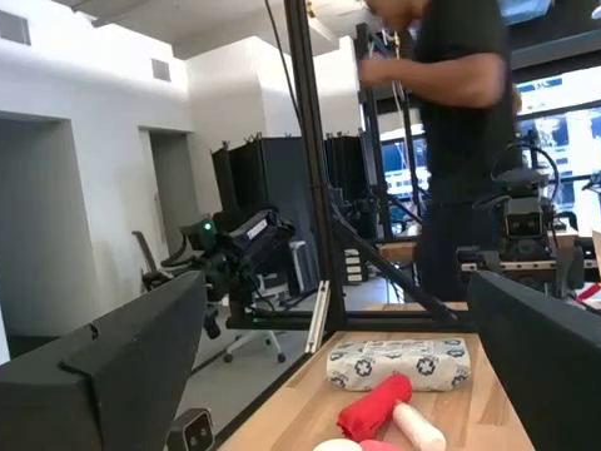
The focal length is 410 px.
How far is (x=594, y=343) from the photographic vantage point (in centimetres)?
6.6

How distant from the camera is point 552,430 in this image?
76mm

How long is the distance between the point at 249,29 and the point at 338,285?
345.1 centimetres

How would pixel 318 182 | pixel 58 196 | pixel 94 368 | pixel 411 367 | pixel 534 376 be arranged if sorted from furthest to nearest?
1. pixel 58 196
2. pixel 318 182
3. pixel 411 367
4. pixel 534 376
5. pixel 94 368

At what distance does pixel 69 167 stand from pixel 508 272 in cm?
327.7

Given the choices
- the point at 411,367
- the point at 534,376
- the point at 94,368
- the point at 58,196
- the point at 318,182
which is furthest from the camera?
the point at 58,196

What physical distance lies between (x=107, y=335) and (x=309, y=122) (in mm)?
809

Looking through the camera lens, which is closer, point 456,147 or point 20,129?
point 456,147

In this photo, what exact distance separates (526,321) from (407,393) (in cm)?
48.6

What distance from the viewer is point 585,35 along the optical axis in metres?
3.439

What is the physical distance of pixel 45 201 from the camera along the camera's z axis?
10.281 feet

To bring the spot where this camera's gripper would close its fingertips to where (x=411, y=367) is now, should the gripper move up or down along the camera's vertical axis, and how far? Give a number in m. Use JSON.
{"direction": "down", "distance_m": 0.174}

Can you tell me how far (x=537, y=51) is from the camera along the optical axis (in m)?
3.577

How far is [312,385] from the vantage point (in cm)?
60.3

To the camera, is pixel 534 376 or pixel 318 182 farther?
pixel 318 182

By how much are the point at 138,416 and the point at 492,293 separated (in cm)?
7.9

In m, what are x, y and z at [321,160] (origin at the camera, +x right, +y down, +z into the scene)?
(0.044, -0.134, 0.846)

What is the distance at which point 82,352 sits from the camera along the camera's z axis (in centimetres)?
6.3

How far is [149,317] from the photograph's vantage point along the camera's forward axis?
3.03 inches

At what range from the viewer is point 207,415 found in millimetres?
502

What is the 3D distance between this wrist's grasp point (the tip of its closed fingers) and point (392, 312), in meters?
0.783

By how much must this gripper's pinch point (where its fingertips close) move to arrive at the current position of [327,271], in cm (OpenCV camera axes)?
(4.4, 7.7, 74.4)

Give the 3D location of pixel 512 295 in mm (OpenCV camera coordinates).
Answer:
(47, 15, 87)

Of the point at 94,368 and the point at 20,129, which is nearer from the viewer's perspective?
the point at 94,368

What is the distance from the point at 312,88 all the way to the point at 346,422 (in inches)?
25.32

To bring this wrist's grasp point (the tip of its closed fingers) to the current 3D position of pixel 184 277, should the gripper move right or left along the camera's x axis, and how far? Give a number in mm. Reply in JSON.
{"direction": "left", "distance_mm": 42}

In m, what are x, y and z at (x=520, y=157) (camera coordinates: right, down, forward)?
(0.325, -0.101, 0.590)
